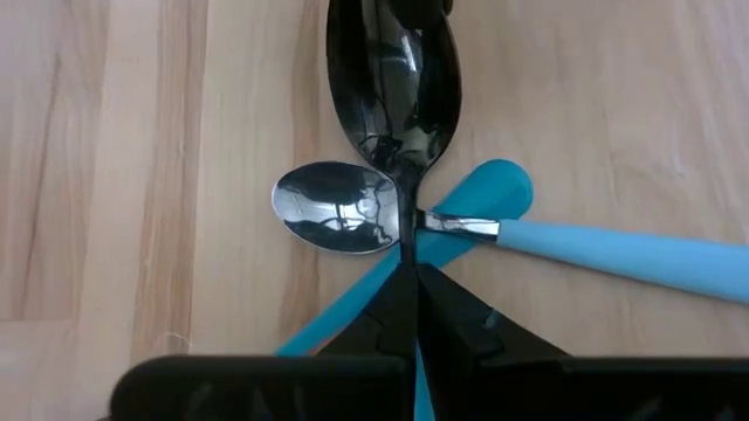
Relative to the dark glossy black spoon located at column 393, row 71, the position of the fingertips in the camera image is lower.
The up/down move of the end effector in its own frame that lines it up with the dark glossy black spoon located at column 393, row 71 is 6 centimeters up.
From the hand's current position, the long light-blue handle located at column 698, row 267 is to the right.
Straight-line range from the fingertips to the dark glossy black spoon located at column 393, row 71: 6 centimeters.
